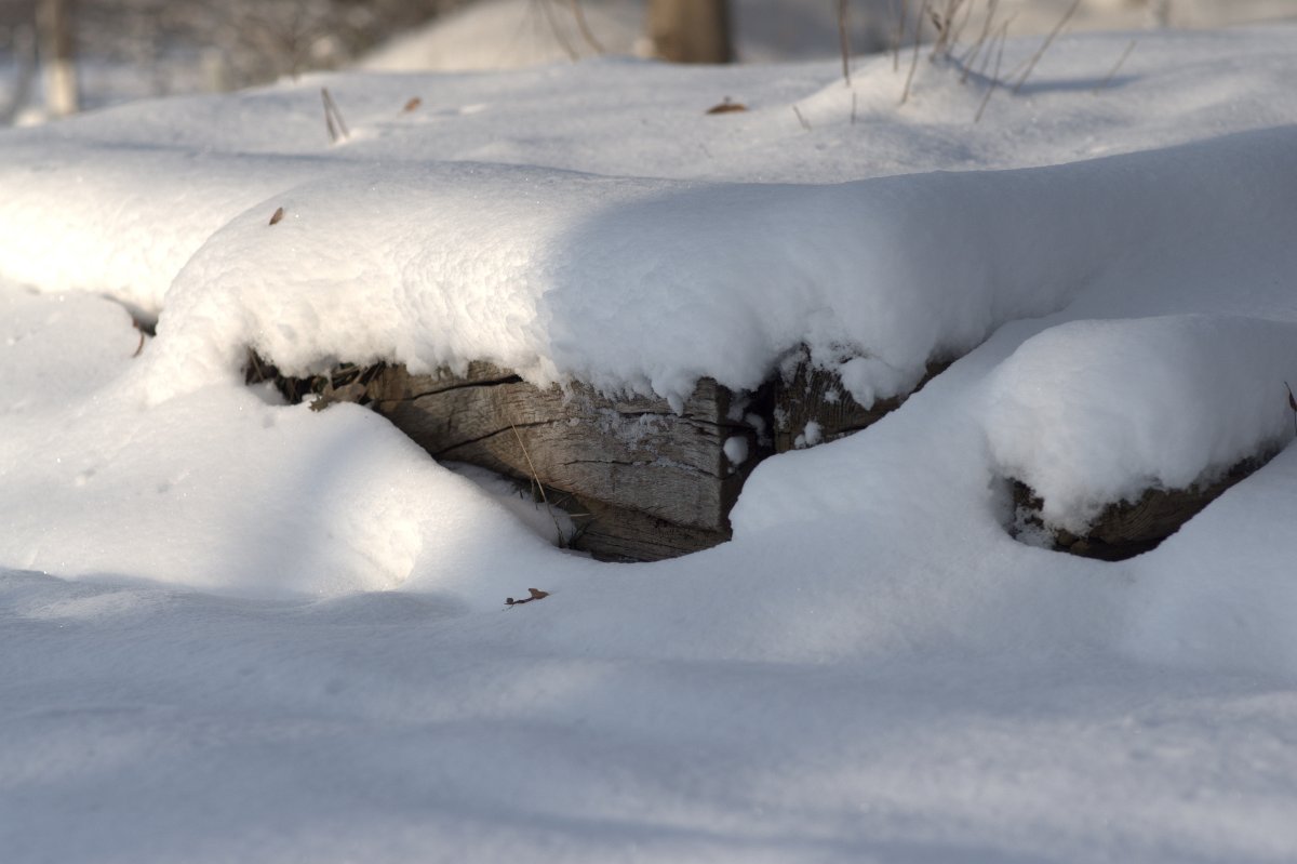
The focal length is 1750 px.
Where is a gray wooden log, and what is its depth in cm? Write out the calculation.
Location: (601, 442)
Edges: (248, 375), (886, 411)
Size in the image = sqrt((886 - 248)^2 + (411 - 375)^2) = 639 px
True size ≈ 53.6 cm
Depth = focal length * true size / size in the image = 1750 * 53.6 / 639 = 146.8 cm
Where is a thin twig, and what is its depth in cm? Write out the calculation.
Location: (539, 486)
Edges: (511, 423), (565, 547)
Size in the image = sqrt((565 - 511)^2 + (547 - 423)^2) = 135 px
True size ≈ 11.8 cm
Depth = focal length * true size / size in the image = 1750 * 11.8 / 135 = 153.0 cm
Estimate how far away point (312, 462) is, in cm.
154.7
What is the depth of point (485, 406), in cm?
154.1
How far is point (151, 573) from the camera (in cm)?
147.9
